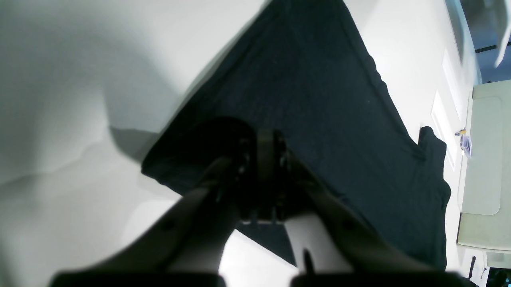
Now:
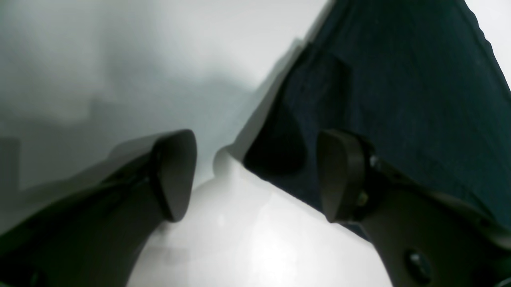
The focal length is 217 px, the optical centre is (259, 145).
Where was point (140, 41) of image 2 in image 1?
[13, 62]
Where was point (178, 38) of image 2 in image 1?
[60, 62]
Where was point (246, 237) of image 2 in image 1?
hidden
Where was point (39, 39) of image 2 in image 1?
out of view
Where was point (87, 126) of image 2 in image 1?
out of view
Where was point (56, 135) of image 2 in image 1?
out of view
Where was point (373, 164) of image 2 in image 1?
on the gripper
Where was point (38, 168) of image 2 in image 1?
out of view
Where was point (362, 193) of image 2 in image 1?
on the gripper
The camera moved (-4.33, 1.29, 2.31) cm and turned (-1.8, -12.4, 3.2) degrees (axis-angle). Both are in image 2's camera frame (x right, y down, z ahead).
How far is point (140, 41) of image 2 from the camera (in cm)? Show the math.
Match in image 1: (13, 62)
Lens distortion: too large to triangulate
Depth by eye ≈ 11.2 cm
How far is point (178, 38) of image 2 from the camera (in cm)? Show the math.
Match in image 1: (60, 62)
Lens distortion: small
Corrected for the turn = (60, 62) rotated by (1.8, 12.4, -3.2) degrees = (128, 76)
Parallax in x = 128 - 178 = -50 px
Pixels from centre = 128 - 259 = -131 px
Depth = (focal length · move right - pixels from centre · move ahead) / parallax = (217 · (-4.33) - (-131) · 2.31) / (-50) = (-939.61 - (-302.61)) / (-50) = -637 / (-50) = 12.7 cm
